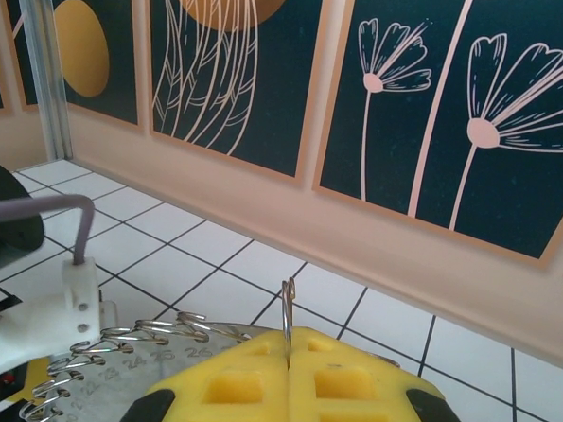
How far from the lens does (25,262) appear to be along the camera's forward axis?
1.667 feet

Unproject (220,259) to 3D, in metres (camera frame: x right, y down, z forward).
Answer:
(-0.092, 0.074, 0.570)

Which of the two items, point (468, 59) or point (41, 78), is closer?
point (468, 59)

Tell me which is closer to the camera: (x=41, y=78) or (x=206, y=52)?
(x=206, y=52)

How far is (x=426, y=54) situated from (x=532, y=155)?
172 mm

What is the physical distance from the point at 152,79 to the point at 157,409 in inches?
27.60

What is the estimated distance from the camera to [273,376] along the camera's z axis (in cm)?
6.8

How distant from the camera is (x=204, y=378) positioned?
0.068m

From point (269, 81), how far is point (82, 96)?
45.6cm

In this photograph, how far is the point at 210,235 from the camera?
0.624 m

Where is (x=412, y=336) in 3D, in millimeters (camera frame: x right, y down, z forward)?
(168, 161, 477)

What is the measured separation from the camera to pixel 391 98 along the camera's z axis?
487 mm

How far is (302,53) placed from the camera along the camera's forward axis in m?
0.522

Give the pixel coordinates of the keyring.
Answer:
(121, 345)

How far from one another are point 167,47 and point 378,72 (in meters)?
0.363

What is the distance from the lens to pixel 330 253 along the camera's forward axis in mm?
617

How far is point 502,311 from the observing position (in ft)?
1.689

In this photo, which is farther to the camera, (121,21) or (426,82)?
(121,21)
